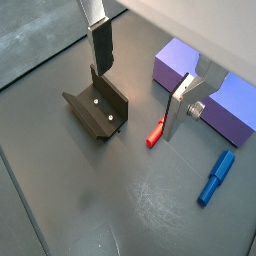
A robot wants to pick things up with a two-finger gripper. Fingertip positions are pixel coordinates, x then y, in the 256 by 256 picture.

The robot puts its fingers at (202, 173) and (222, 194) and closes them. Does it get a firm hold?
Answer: Yes

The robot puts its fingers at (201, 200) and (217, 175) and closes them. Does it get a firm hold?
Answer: No

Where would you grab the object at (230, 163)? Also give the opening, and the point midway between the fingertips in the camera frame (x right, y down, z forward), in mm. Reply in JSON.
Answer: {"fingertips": [[204, 168], [225, 189]], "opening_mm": 43, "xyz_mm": [168, 72, 291]}

